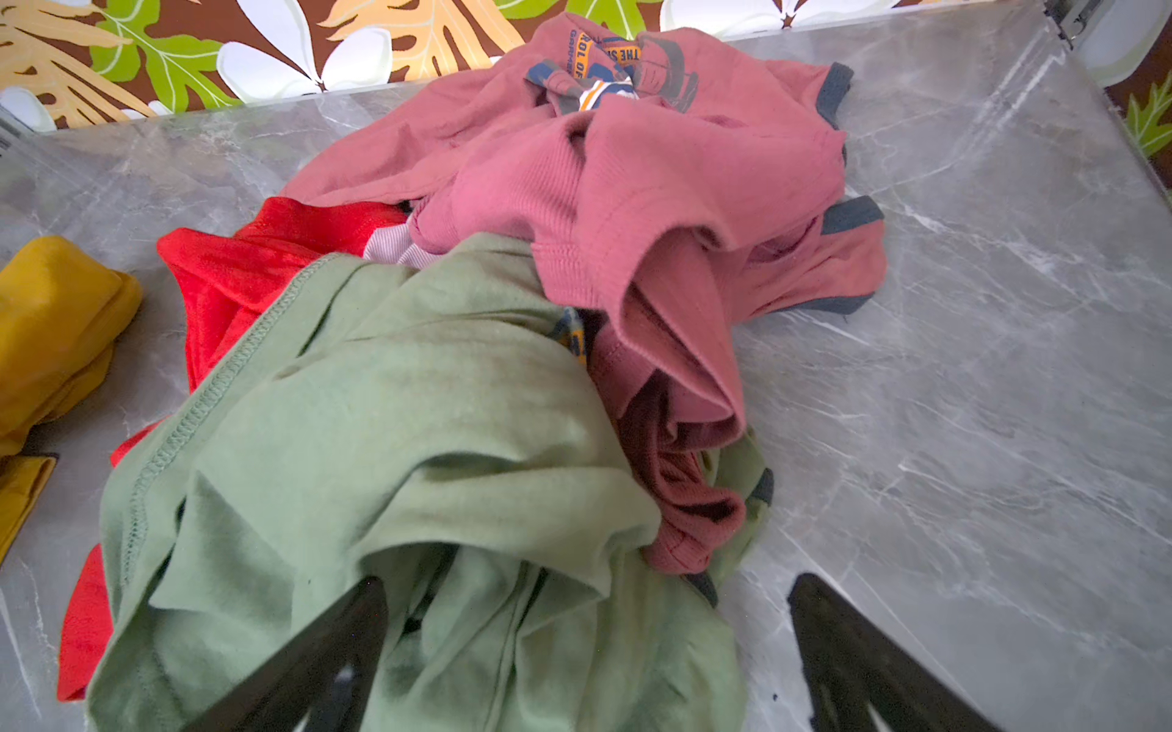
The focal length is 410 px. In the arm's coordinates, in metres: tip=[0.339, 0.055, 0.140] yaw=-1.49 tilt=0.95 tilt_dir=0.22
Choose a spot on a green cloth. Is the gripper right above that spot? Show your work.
Green cloth: at (380, 443)
Going straight down, the gripper lands at: (600, 596)
Gap right in the picture ≈ -0.051 m
Gap up in the picture ≈ 0.034 m
Picture right, in the arm's axes = (cos(yaw), sin(yaw)) = (cos(-1.49), sin(-1.49)) = (0.081, -0.997)
Picture up, in the arm's axes = (-sin(yaw), cos(yaw)) = (0.997, 0.081)
Move = gap right × picture right + gap up × picture up = -0.051 × (0.081, -0.997) + 0.034 × (0.997, 0.081) = (0.030, 0.054) m
Target = tip + move = (0.339, 0.055) + (0.030, 0.054) = (0.369, 0.109) m
Distance to move = √(0.030² + 0.054²) = 0.062 m
Lined up (within 0.02 m)? 0.062 ≥ 0.02, so no
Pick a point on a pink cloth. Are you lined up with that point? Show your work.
Pink cloth: at (633, 190)
Going straight down, the gripper lands at: (600, 596)
Gap right in the picture ≈ 0.019 m
Gap up in the picture ≈ 0.087 m
Picture right, in the arm's axes = (cos(yaw), sin(yaw)) = (cos(-1.49), sin(-1.49)) = (0.081, -0.997)
Picture up, in the arm's axes = (-sin(yaw), cos(yaw)) = (0.997, 0.081)
Move = gap right × picture right + gap up × picture up = 0.019 × (0.081, -0.997) + 0.087 × (0.997, 0.081) = (0.088, -0.012) m
Target = tip + move = (0.339, 0.055) + (0.088, -0.012) = (0.427, 0.043) m
Distance to move = √(0.088² + (-0.012)²) = 0.089 m
Lined up (within 0.02 m)? 0.089 ≥ 0.02, so no
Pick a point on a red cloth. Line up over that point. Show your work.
Red cloth: at (242, 266)
Going straight down, the gripper lands at: (600, 596)
Gap right in the picture ≈ -0.184 m
Gap up in the picture ≈ 0.142 m
Picture right, in the arm's axes = (cos(yaw), sin(yaw)) = (cos(-1.49), sin(-1.49)) = (0.081, -0.997)
Picture up, in the arm's axes = (-sin(yaw), cos(yaw)) = (0.997, 0.081)
Move = gap right × picture right + gap up × picture up = -0.184 × (0.081, -0.997) + 0.142 × (0.997, 0.081) = (0.127, 0.195) m
Target = tip + move = (0.339, 0.055) + (0.127, 0.195) = (0.466, 0.250) m
Distance to move = √(0.127² + 0.195²) = 0.233 m
Lined up to begin with (within 0.02 m)? 0.233 ≥ 0.02, so no
